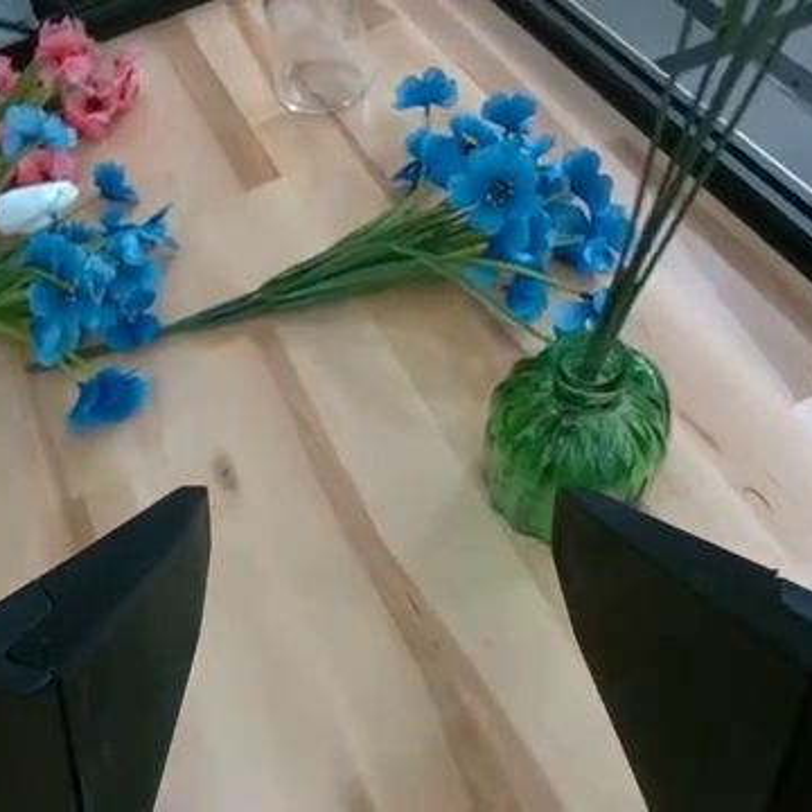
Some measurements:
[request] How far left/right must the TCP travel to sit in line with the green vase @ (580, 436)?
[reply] right by 73 millimeters
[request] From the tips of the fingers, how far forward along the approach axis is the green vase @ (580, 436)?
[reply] ~129 millimeters
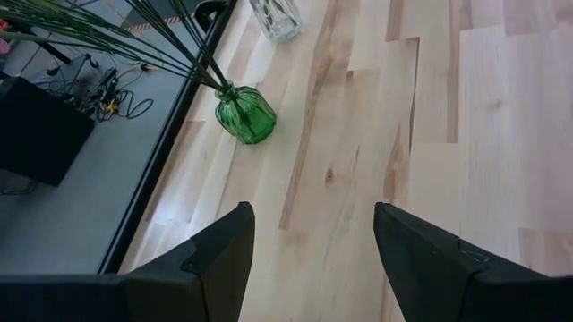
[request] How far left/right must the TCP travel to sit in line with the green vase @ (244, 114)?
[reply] left by 67 millimeters
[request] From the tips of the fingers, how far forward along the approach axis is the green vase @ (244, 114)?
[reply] ~271 millimeters
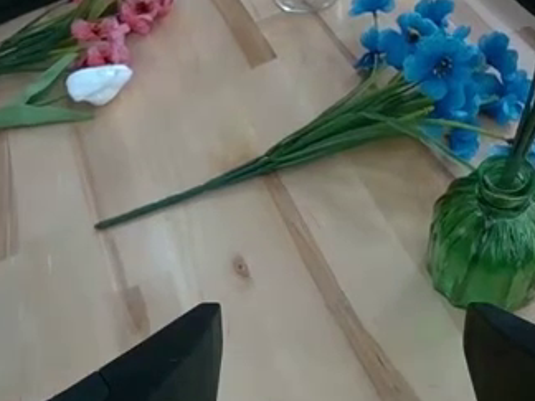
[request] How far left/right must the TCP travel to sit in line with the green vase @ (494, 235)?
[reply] right by 77 millimeters
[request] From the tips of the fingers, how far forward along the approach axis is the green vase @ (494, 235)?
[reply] ~137 millimeters
